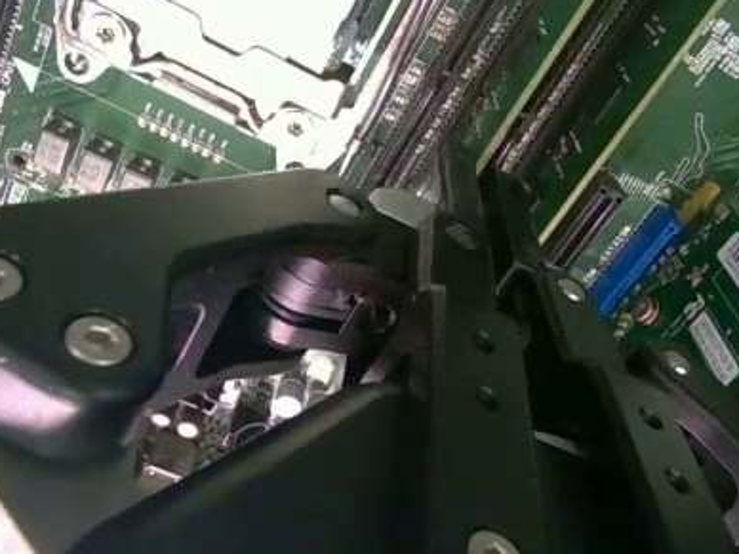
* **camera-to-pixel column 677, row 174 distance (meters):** 0.18
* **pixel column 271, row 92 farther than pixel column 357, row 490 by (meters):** 0.09
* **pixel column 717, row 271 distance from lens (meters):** 0.16
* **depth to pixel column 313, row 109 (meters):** 0.17
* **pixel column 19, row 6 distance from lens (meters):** 0.17
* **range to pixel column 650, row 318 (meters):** 0.17
